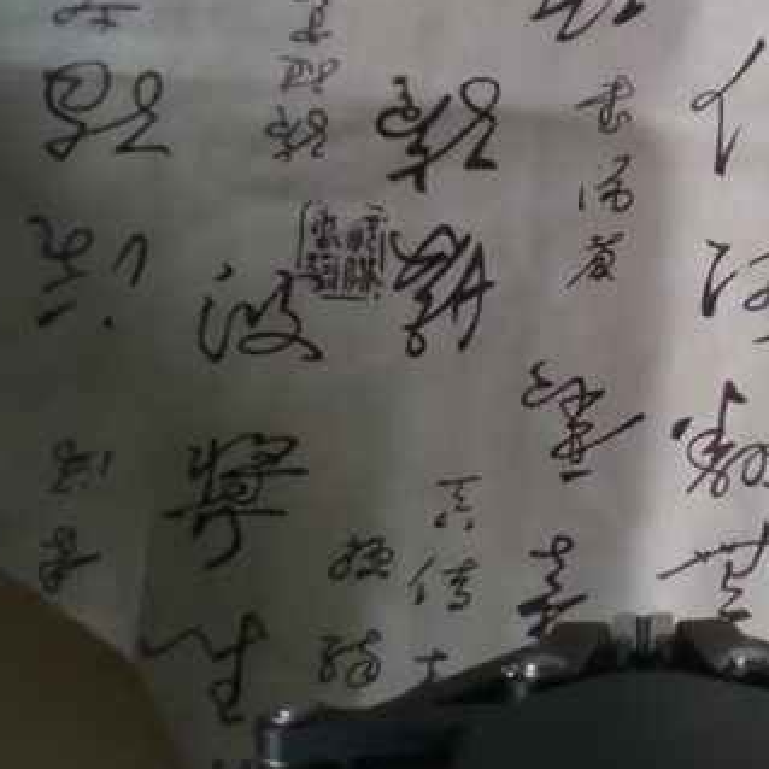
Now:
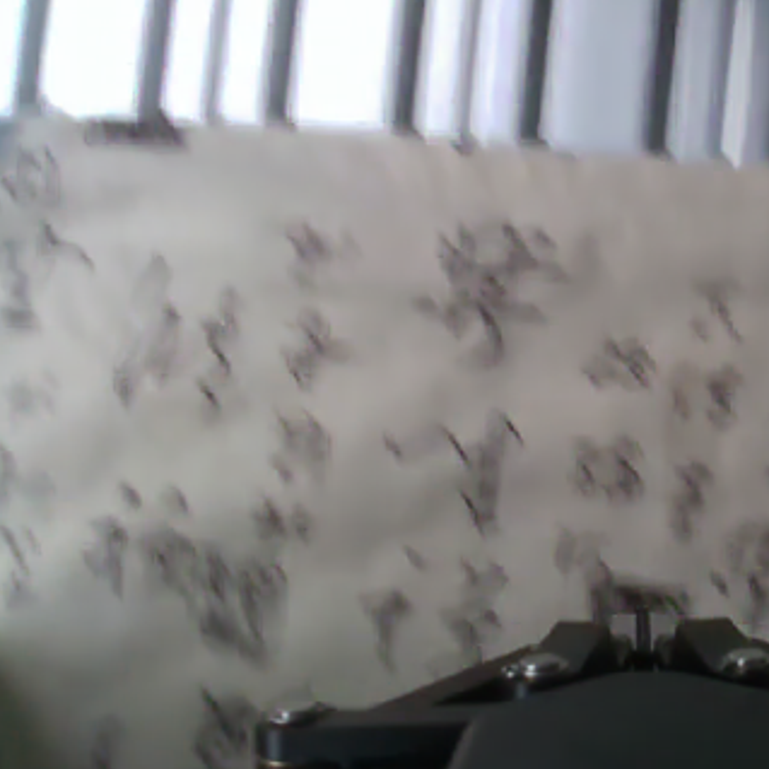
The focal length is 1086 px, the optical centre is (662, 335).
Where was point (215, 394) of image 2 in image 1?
out of view
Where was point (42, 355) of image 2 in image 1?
out of view
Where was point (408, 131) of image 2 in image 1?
out of view
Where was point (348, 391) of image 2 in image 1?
out of view
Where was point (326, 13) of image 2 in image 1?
out of view
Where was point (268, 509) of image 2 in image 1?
out of view
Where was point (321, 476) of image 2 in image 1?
out of view
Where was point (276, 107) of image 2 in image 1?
out of view
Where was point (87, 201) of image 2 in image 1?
out of view
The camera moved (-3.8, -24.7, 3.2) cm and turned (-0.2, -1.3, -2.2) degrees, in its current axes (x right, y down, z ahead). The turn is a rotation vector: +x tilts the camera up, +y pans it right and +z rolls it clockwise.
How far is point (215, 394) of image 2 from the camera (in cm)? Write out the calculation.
Match in image 1: out of view, so can't triangulate
Depth ≈ 33.6 cm
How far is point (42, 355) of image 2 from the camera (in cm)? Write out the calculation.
Match in image 1: out of view, so can't triangulate
Depth ≈ 33.8 cm
